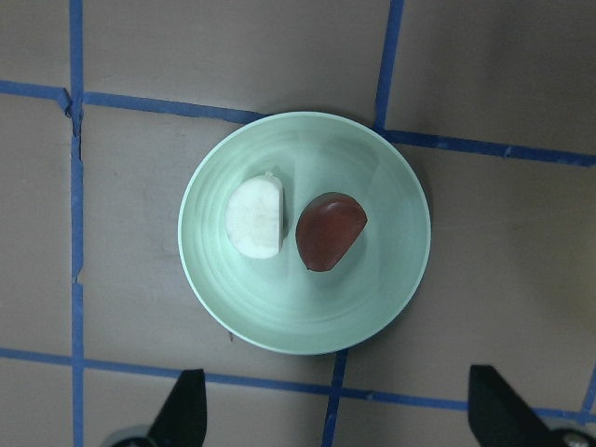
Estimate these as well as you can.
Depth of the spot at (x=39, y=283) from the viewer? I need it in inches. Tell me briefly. Somewhere near 15.0 in.
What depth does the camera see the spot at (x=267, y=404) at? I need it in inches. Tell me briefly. I'd estimate 16.2 in.
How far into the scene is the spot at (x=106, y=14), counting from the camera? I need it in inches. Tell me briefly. 12.8 in from the camera.
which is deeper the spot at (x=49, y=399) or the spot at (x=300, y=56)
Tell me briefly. The spot at (x=49, y=399) sits farther back.
